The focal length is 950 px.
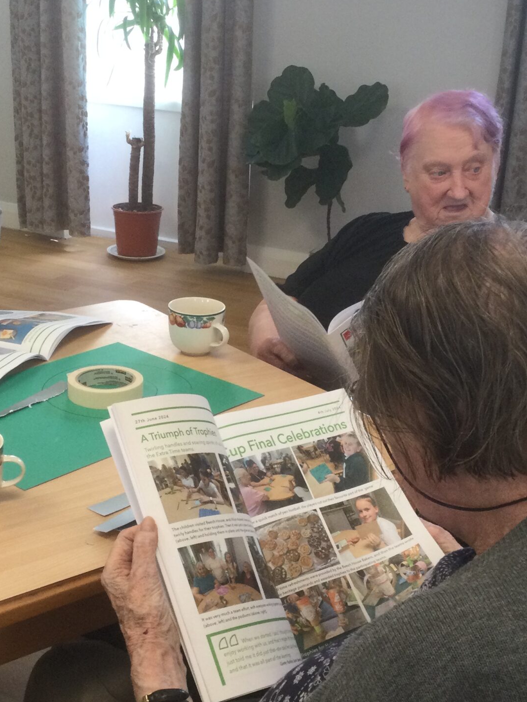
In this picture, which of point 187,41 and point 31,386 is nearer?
point 31,386

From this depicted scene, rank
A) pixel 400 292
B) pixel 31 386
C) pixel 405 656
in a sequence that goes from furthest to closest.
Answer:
pixel 31 386, pixel 400 292, pixel 405 656

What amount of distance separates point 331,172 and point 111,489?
2932 mm

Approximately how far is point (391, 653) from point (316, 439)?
1.93 feet

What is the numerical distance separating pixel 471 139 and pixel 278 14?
2331 millimetres

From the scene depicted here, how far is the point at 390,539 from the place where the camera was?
1.10 m

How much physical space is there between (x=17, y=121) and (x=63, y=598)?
4.02 metres

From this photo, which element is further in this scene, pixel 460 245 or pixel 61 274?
pixel 61 274

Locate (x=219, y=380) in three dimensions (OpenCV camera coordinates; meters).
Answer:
(-0.07, 0.05, 1.46)

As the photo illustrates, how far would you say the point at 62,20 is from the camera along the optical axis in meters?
4.30

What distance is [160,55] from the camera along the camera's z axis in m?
4.39

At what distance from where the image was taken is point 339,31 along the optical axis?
12.9 feet

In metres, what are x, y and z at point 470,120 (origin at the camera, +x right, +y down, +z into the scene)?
(0.42, -0.47, 1.97)

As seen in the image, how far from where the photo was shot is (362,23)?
387 centimetres

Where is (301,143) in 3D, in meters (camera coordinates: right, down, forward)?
(0.15, -0.82, 3.78)

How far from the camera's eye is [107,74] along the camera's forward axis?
15.2 feet

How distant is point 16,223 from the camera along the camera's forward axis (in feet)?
16.2

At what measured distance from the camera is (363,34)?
388 cm

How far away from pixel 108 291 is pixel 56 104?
1.06m

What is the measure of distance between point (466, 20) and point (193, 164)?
130cm

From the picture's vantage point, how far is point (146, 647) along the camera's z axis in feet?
2.99

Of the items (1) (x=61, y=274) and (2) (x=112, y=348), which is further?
(1) (x=61, y=274)

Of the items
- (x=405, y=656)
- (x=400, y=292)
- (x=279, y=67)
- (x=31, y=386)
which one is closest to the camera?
(x=405, y=656)
